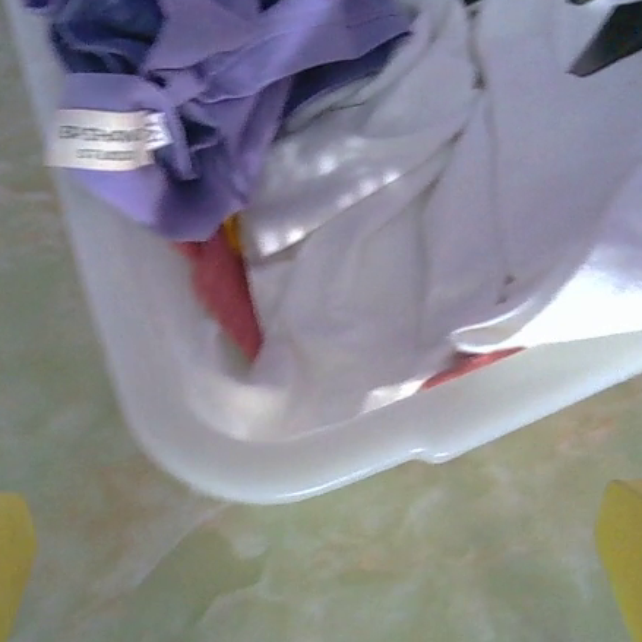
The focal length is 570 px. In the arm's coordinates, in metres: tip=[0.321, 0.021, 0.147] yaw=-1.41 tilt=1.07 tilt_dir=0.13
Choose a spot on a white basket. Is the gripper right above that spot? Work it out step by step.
White basket: at (315, 474)
Going straight down, the gripper lands at: (301, 618)
Gap right in the picture ≈ 0.002 m
Gap up in the picture ≈ 0.019 m
Picture right, in the arm's axes = (cos(yaw), sin(yaw)) = (cos(-1.41), sin(-1.41)) = (0.160, -0.987)
Picture up, in the arm's axes = (-sin(yaw), cos(yaw)) = (0.987, 0.160)
Move = gap right · picture right + gap up · picture up = 0.002 · (0.160, -0.987) + 0.019 · (0.987, 0.160) = (0.019, 0.001) m
New position = tip + move = (0.321, 0.021) + (0.019, 0.001) = (0.340, 0.022) m
Length of the move = √(0.019² + 0.001²) = 0.019 m
Lined up (within 0.02 m)? 0.019 < 0.02, so yes
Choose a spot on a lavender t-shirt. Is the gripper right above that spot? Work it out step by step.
Lavender t-shirt: at (228, 28)
Going straight down, the gripper lands at: (301, 618)
Gap right in the picture ≈ -0.025 m
Gap up in the picture ≈ 0.163 m
Picture right, in the arm's axes = (cos(yaw), sin(yaw)) = (cos(-1.41), sin(-1.41)) = (0.160, -0.987)
Picture up, in the arm's axes = (-sin(yaw), cos(yaw)) = (0.987, 0.160)
Move = gap right · picture right + gap up · picture up = -0.025 · (0.160, -0.987) + 0.163 · (0.987, 0.160) = (0.157, 0.051) m
New position = tip + move = (0.321, 0.021) + (0.157, 0.051) = (0.478, 0.072) m
Length of the move = √(0.157² + 0.051²) = 0.165 m
Lined up (within 0.02 m)? 0.165 ≥ 0.02, so no
